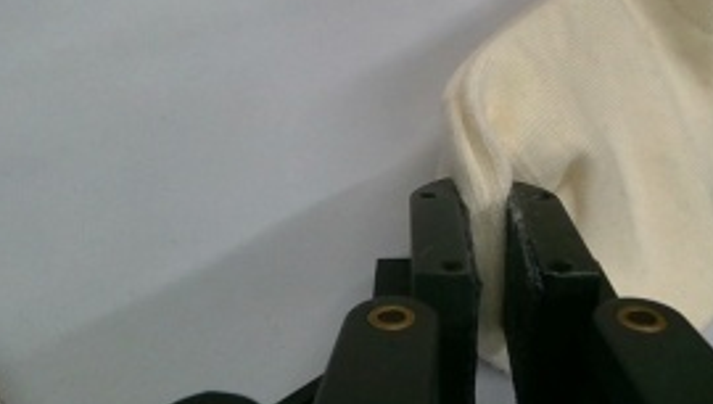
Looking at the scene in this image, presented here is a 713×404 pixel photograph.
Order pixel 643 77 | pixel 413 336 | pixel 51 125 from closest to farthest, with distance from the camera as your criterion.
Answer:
pixel 413 336 < pixel 51 125 < pixel 643 77

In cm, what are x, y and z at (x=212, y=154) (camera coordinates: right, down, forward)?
(-2.7, -0.9, 11.5)

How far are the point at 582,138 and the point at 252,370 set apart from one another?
7.9cm

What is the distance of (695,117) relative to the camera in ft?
0.44

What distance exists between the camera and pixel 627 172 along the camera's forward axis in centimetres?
11.9

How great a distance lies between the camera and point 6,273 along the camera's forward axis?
9.6cm

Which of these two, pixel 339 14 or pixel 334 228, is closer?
pixel 334 228

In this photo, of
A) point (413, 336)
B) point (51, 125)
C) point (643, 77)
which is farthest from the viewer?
point (643, 77)

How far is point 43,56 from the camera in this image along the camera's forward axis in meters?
0.11

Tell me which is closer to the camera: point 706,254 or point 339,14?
point 706,254

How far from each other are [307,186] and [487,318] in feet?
0.15

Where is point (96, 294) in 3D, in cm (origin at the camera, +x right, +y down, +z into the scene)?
(-4.2, 1.5, 9.8)

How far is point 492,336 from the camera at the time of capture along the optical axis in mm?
95

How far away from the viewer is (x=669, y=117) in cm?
12.8

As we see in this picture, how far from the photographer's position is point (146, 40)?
12.2cm

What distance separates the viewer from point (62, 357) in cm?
9.3

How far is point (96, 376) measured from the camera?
0.09m

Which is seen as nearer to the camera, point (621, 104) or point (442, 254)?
point (442, 254)

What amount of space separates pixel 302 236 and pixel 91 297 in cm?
3.7

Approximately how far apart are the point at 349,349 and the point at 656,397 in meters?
0.03

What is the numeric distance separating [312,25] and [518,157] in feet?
0.20

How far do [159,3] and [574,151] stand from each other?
92mm

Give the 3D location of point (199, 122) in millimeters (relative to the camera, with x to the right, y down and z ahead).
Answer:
(-30, -15, 117)
